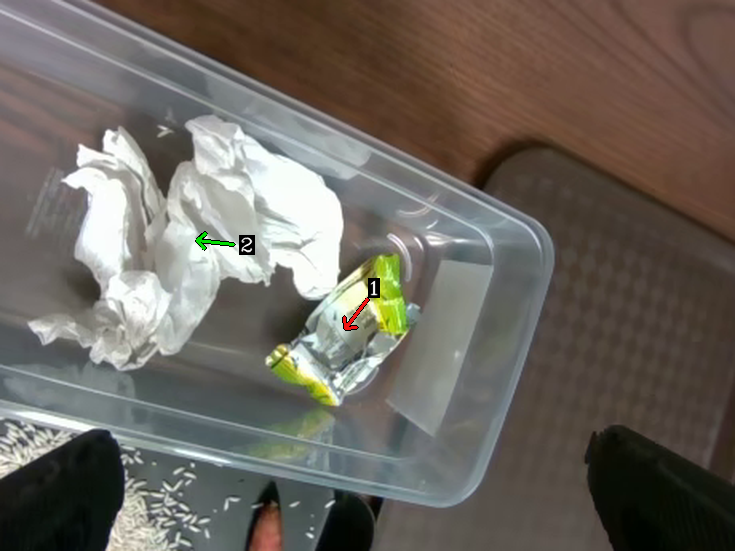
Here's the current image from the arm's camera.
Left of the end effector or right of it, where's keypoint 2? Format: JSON {"result": "left"}
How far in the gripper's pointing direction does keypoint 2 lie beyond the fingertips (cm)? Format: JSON {"result_cm": 13.4}
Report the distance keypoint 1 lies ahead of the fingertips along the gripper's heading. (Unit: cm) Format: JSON {"result_cm": 18.1}
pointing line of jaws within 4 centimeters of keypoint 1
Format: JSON {"result": false}
